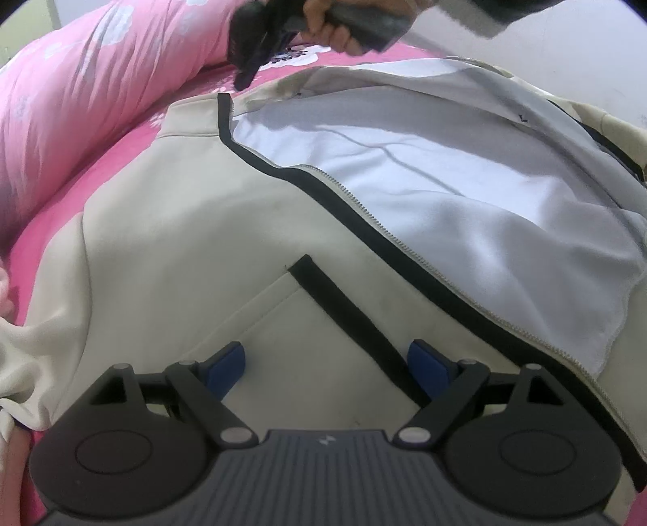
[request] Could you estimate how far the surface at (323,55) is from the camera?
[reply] 494 mm
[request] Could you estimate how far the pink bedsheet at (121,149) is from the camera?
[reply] 343 mm
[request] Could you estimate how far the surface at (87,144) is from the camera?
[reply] 320 mm
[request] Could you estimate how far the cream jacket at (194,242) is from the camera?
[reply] 199 mm
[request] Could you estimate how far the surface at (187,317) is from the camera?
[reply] 171 mm
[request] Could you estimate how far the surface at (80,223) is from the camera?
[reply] 205 mm
